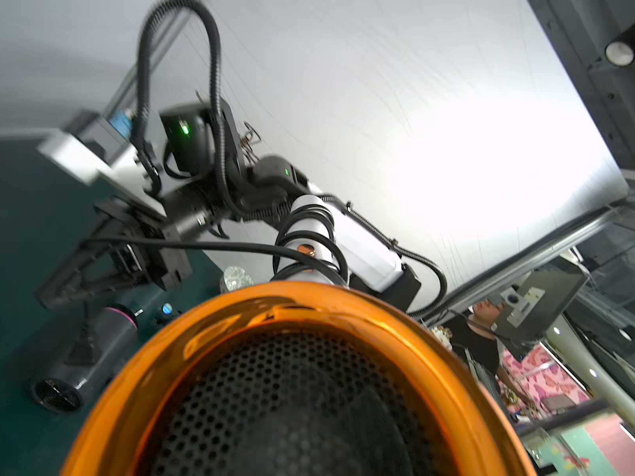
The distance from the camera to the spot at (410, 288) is 41.2 cm.
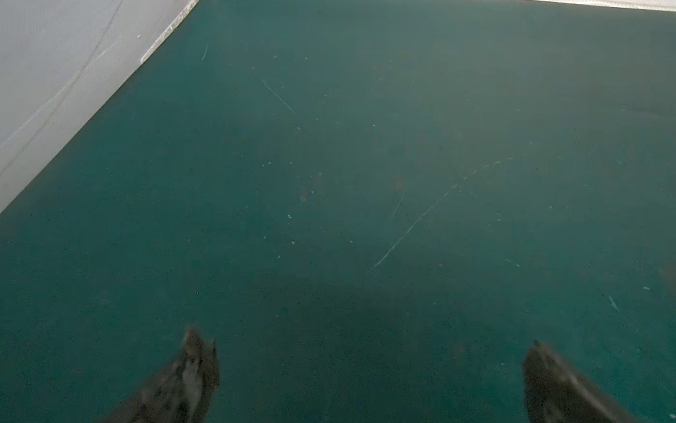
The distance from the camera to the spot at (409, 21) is 31.9 cm.
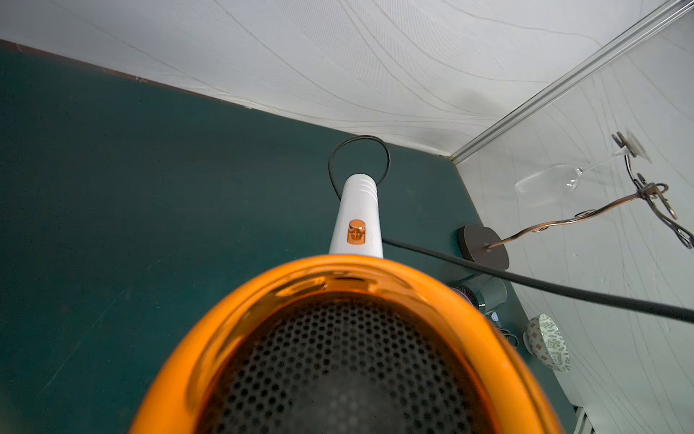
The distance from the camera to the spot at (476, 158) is 82.0 cm.
